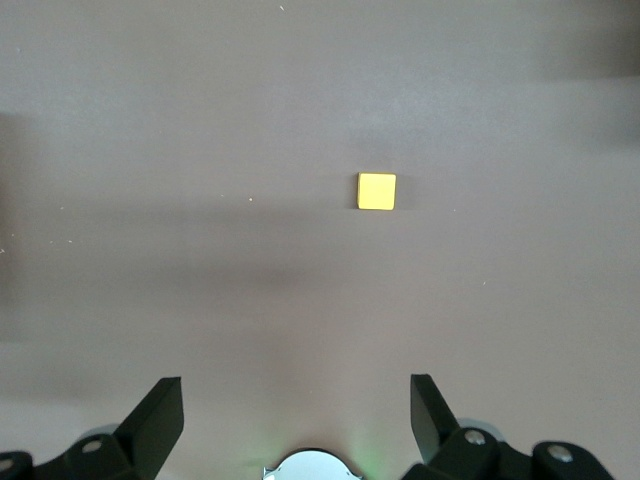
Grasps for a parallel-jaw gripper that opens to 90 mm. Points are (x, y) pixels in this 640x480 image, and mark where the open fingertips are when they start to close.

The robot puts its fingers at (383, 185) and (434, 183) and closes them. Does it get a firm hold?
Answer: No

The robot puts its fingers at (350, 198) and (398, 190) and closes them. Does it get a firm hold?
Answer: Yes

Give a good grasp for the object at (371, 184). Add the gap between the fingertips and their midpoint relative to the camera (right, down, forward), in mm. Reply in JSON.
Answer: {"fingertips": [[351, 190], [398, 189]], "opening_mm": 69, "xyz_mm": [77, -76, 572]}

